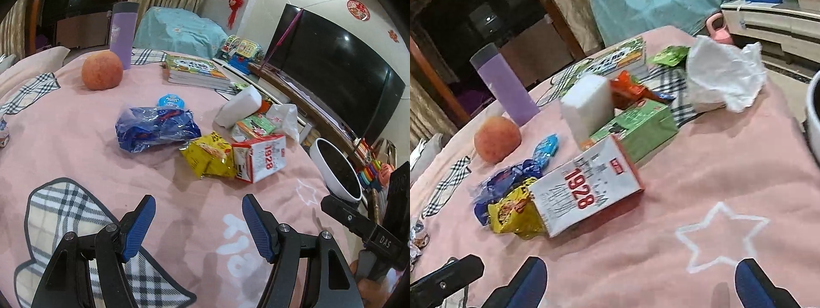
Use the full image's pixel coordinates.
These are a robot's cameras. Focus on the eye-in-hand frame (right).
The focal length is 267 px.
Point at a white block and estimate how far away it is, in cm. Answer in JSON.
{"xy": [588, 106], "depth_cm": 24.0}
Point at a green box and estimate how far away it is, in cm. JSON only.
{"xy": [640, 128], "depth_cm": 23.5}
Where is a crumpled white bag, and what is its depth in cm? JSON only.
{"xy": [724, 74], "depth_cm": 22.0}
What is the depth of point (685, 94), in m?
0.296
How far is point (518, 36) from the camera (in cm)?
297.3
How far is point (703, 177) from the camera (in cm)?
19.4
